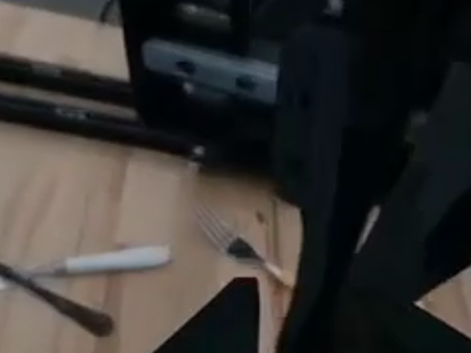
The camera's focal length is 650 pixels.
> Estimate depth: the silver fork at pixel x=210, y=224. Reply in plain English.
I'd estimate 57.6cm.
